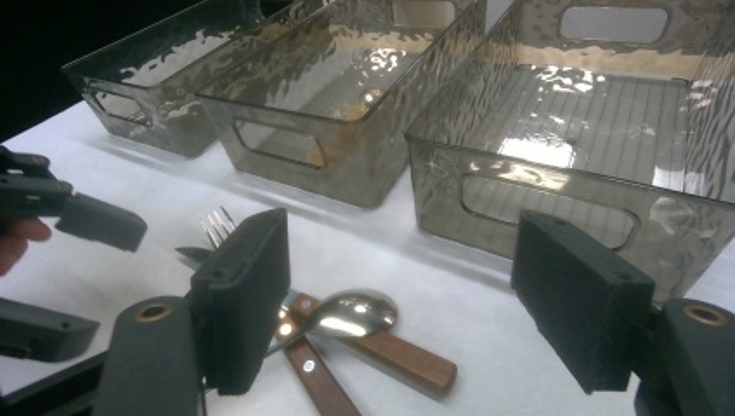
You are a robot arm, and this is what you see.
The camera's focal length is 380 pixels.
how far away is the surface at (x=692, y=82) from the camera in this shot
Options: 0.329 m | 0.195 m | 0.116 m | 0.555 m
0.329 m
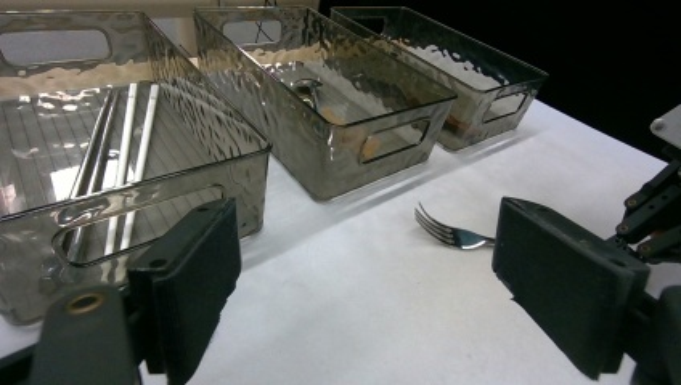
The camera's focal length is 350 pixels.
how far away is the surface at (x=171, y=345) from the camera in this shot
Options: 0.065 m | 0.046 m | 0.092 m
0.065 m
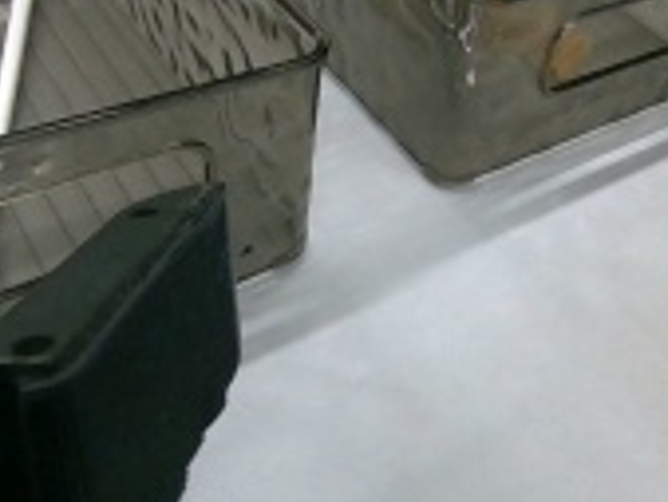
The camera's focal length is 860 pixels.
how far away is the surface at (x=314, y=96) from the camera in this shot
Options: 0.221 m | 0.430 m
0.221 m
